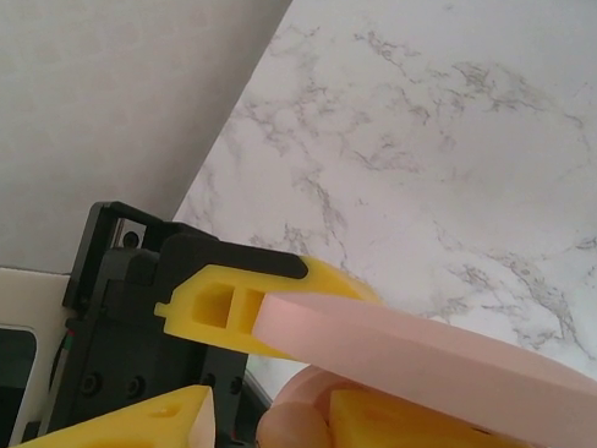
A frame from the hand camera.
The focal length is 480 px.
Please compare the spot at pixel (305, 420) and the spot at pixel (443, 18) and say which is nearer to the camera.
the spot at pixel (305, 420)
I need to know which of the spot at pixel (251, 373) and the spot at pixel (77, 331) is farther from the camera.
the spot at pixel (251, 373)
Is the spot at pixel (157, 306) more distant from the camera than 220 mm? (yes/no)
no
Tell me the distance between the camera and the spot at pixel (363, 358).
65 mm
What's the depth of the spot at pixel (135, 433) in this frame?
69 mm
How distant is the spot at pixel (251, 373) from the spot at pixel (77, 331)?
406 mm
